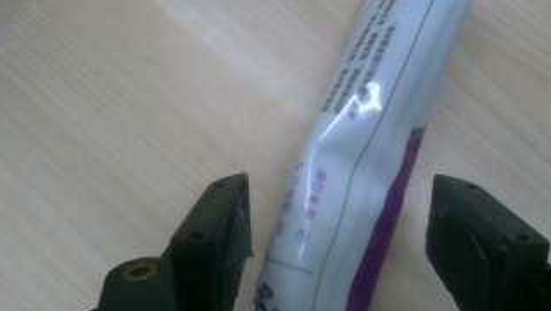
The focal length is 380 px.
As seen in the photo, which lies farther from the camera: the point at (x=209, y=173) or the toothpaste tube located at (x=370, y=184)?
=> The point at (x=209, y=173)
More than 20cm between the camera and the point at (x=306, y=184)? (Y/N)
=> N
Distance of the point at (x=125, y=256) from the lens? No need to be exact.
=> 13cm
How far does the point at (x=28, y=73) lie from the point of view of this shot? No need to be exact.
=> 15cm
